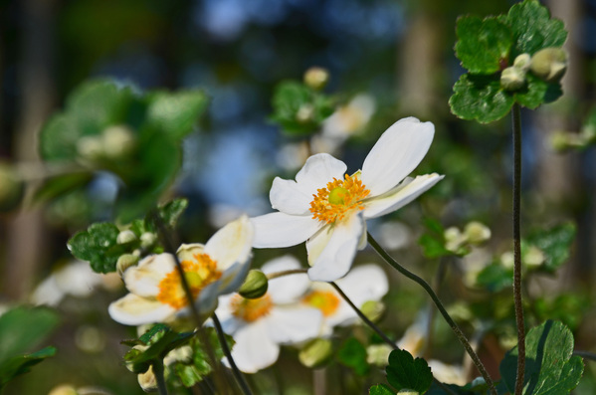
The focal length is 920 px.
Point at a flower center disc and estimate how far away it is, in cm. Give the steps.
Position in the image: (193, 280)
Edges: (159, 300), (215, 262)
Span in pixels = sqrt((215 - 159)**2 + (300 - 262)**2) = 68 px
Physical span ~ 2.1 cm
Distance from the camera = focal length * physical span / span in pixels = 920 * 2.1 / 68 = 28.4 cm
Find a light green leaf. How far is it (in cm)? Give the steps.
Position in the image: (545, 361)
Edges: (508, 388), (572, 342)
Span in pixels = sqrt((572 - 508)**2 + (388 - 342)**2) = 79 px
Physical span ~ 2.5 cm
Distance from the camera = focal length * physical span / span in pixels = 920 * 2.5 / 79 = 29.1 cm
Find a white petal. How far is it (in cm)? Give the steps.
Position in the image: (396, 154)
Edges: (366, 187), (425, 122)
Span in pixels = sqrt((425 - 366)**2 + (187 - 122)**2) = 88 px
Physical span ~ 2.8 cm
Distance from the camera = focal length * physical span / span in pixels = 920 * 2.8 / 88 = 29.3 cm
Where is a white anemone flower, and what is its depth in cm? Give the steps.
Position in the image: (344, 199)
Edges: (257, 247), (434, 131)
Span in pixels = sqrt((434 - 257)**2 + (247 - 131)**2) = 212 px
Physical span ~ 6.9 cm
Distance from the camera = focal length * physical span / span in pixels = 920 * 6.9 / 212 = 29.9 cm
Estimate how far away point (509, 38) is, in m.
0.28
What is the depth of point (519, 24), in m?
0.29
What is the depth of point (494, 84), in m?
0.29
